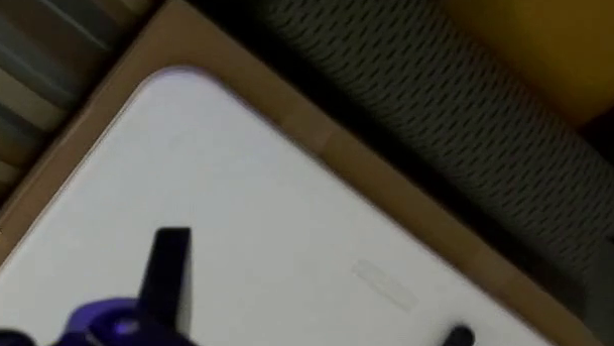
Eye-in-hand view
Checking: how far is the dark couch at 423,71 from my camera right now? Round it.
0.75 m

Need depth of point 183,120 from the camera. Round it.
0.64 m

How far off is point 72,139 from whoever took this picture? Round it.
0.66 m

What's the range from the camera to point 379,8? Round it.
0.73 m

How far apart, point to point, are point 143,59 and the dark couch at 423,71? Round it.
0.28 m

